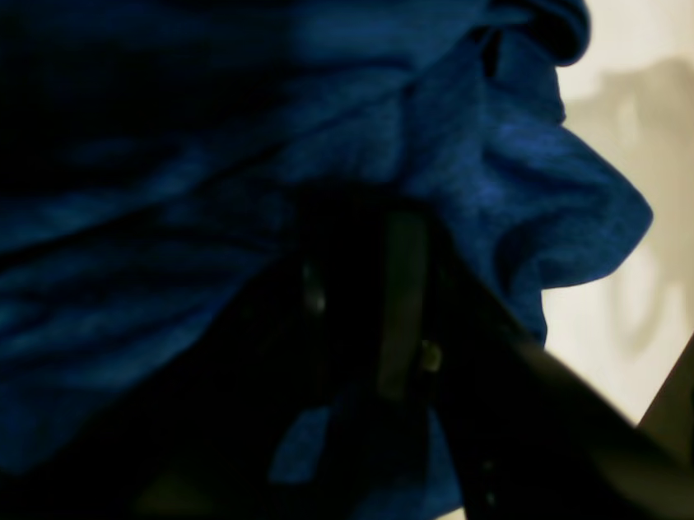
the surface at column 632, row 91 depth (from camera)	0.188 metres
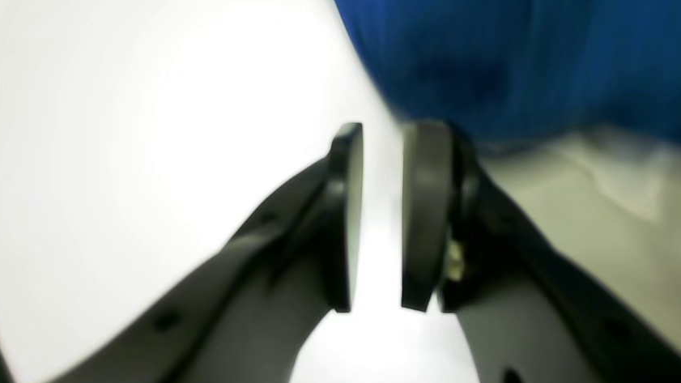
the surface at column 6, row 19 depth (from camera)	0.225 metres
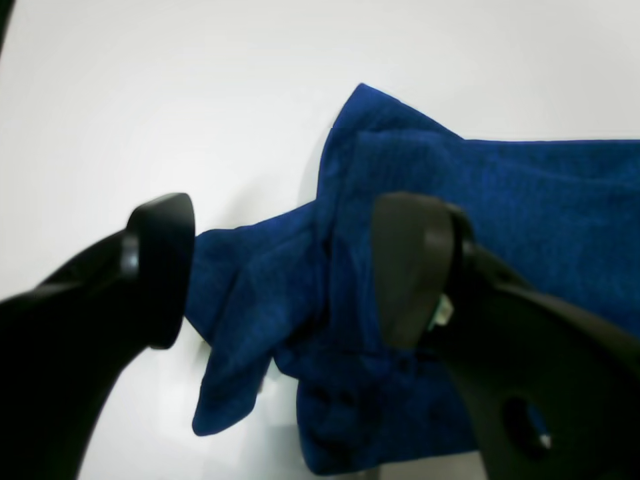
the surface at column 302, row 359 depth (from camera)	0.144 metres
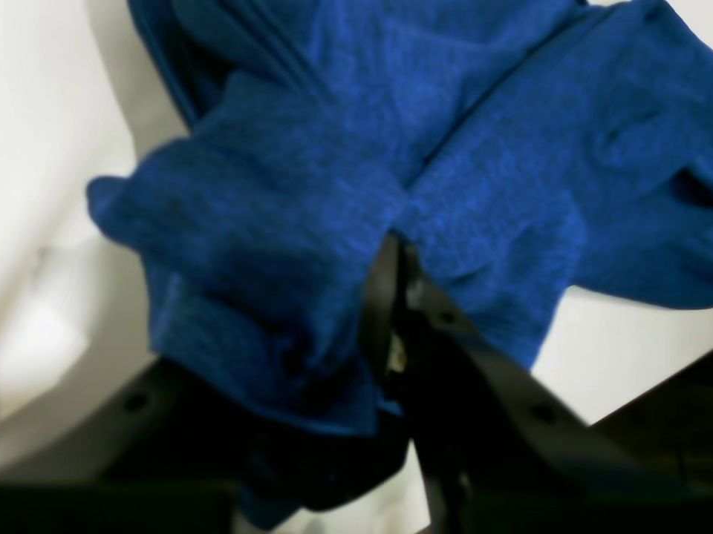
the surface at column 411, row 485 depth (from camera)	0.160 metres
